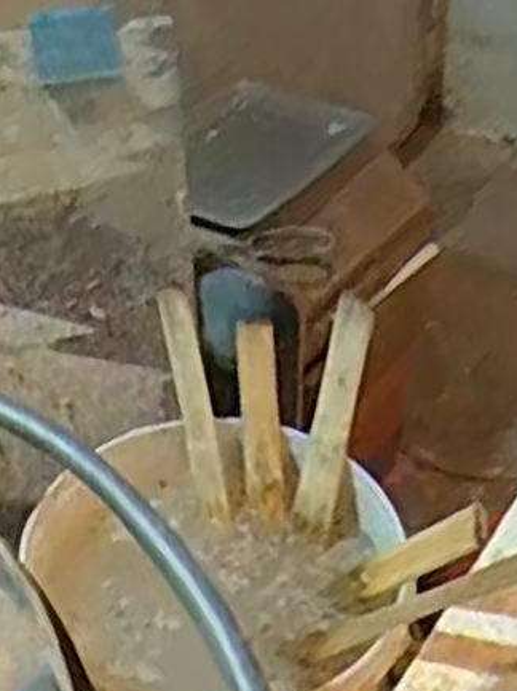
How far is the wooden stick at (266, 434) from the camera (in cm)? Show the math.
Edge pixels: (259, 321), (271, 522)
Actual size ≈ 16.2 cm
Size in the image = √((271 - 259)² + (522 - 321)²) = 201 px
Focal length ≈ 1150 px
Distance = focal length × actual size / size in the image = 1150 × 16.2 / 201 = 92.7 cm
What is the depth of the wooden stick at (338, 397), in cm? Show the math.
Edge pixels: (361, 299), (310, 525)
Actual size ≈ 18.0 cm
Size in the image = √((361 - 310)² + (525 - 299)²) = 232 px
Distance = focal length × actual size / size in the image = 1150 × 18.0 / 232 = 89.2 cm
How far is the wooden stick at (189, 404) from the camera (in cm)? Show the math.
Edge pixels: (170, 286), (218, 522)
Actual size ≈ 19.3 cm
Size in the image = √((218 - 170)² + (522 - 286)²) = 241 px
Distance = focal length × actual size / size in the image = 1150 × 19.3 / 241 = 92.1 cm
